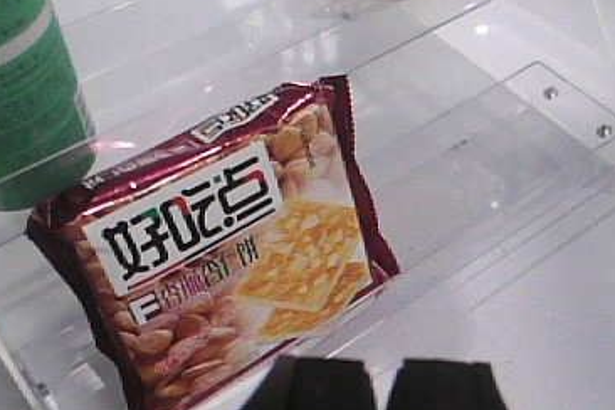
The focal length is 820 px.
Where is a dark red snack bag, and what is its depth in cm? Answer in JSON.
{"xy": [220, 244], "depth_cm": 34.7}
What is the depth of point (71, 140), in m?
0.342
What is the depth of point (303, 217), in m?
0.370
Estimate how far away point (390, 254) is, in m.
0.427
